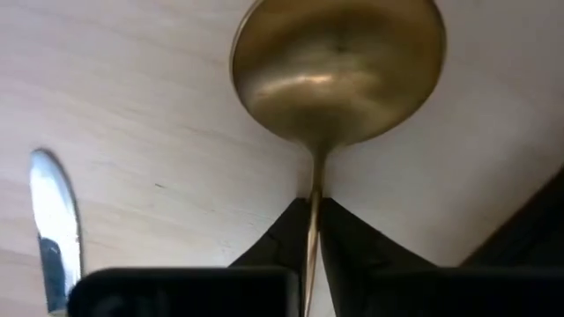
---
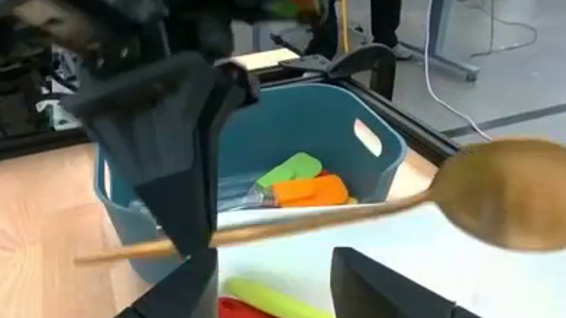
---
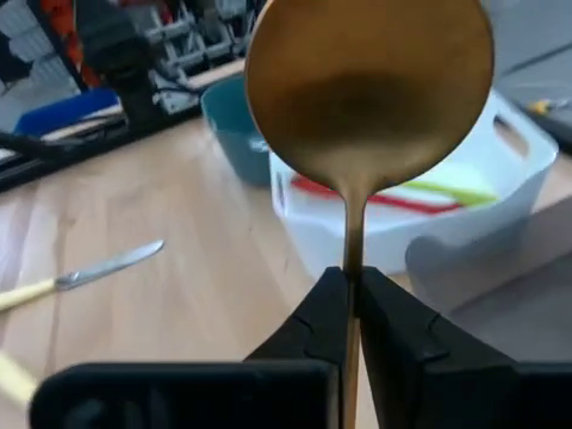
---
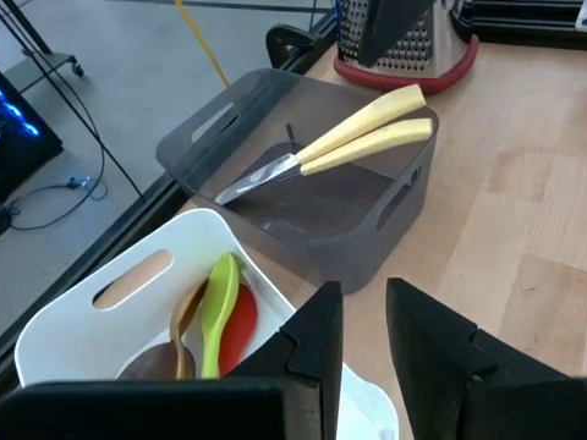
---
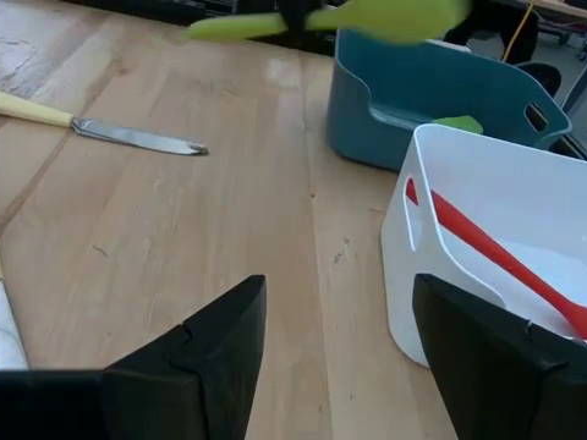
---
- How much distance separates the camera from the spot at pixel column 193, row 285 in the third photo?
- 34.6 centimetres
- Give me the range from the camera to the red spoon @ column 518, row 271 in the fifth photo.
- 26.4 centimetres
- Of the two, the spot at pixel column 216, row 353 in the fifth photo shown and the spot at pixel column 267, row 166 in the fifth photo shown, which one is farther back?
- the spot at pixel column 267, row 166 in the fifth photo shown
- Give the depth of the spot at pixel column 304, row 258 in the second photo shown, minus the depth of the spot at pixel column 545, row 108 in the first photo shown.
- 17.2 centimetres
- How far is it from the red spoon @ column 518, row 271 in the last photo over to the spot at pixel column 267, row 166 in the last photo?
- 20.1 centimetres
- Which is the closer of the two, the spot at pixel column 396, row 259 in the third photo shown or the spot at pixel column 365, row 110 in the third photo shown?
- the spot at pixel column 365, row 110 in the third photo shown
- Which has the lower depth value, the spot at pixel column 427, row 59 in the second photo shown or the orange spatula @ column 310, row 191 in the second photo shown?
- the orange spatula @ column 310, row 191 in the second photo shown
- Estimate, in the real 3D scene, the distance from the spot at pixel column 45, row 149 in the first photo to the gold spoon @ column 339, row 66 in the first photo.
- 10.8 centimetres
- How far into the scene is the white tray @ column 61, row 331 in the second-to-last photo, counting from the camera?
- 24.9 centimetres
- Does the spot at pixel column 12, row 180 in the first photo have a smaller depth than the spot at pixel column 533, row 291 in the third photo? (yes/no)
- yes
